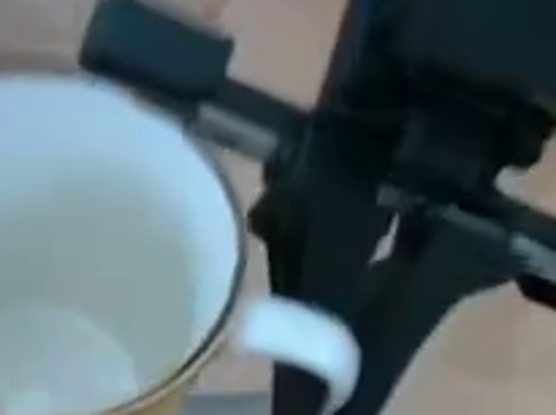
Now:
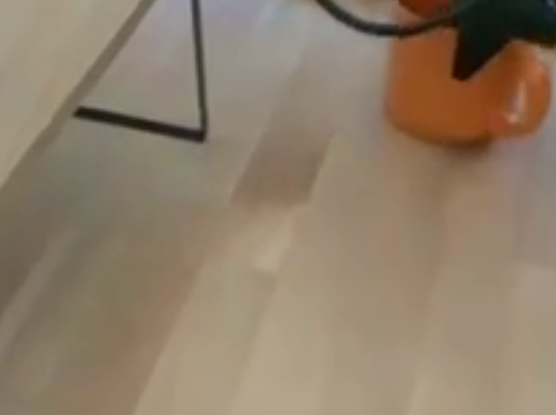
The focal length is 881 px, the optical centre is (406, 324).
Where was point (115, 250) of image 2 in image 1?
out of view
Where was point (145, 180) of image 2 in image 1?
out of view
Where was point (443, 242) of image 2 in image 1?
hidden
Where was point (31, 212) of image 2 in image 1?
out of view
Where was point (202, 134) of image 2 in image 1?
out of view
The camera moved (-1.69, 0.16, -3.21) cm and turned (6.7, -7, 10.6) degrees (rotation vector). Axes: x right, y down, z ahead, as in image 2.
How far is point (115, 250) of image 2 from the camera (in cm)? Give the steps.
Same point in image 1: out of view, so can't triangulate
Depth ~ 53.7 cm
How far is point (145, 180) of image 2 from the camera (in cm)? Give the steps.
Same point in image 1: out of view, so can't triangulate
Depth ~ 58.1 cm
